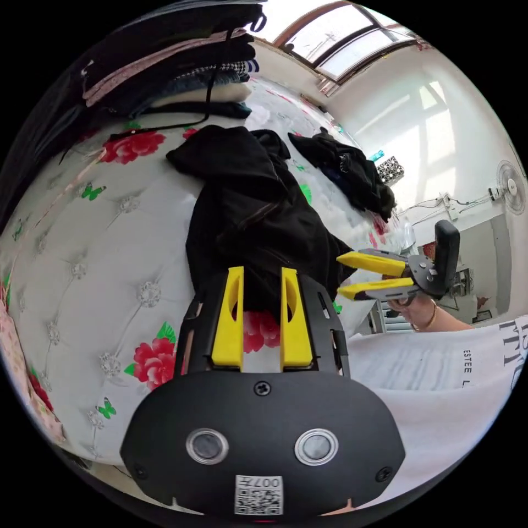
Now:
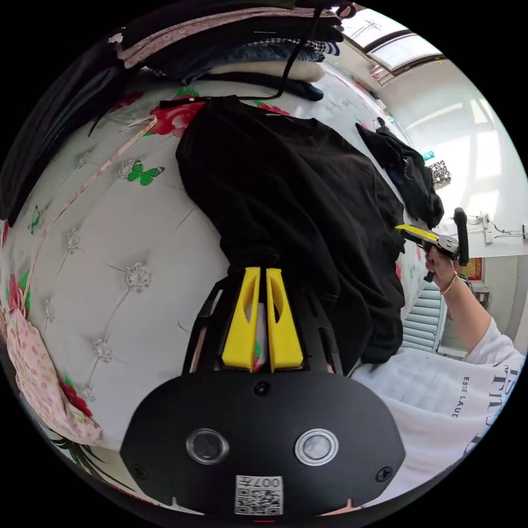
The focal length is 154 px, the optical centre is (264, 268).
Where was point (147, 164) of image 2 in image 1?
[95, 185]
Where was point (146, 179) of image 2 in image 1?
[93, 196]
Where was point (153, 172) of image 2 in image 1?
[98, 192]
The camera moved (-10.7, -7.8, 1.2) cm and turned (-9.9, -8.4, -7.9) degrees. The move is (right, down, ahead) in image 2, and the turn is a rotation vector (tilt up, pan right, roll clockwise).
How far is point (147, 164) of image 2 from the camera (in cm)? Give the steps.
In image 1: (95, 185)
Lens distortion: too large to triangulate
Depth ~ 16.0 cm
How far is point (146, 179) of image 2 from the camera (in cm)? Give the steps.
In image 1: (93, 196)
Lens distortion: too large to triangulate
Depth ~ 16.1 cm
